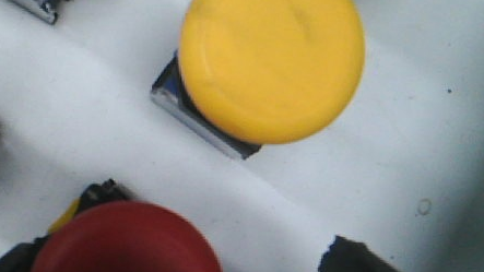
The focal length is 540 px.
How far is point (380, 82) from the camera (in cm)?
18.9
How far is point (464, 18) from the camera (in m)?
0.194
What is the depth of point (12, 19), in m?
0.175
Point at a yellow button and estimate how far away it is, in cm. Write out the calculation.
Position in the image: (271, 50)
Endpoints: (188, 91), (354, 8)
Apparent size = sqrt((354 - 188)^2 + (91 - 8)^2) = 186 px
Physical size ≈ 3.8 cm
Distance = focal length * physical size / apparent size = 540 * 3.8 / 186 = 11.0 cm
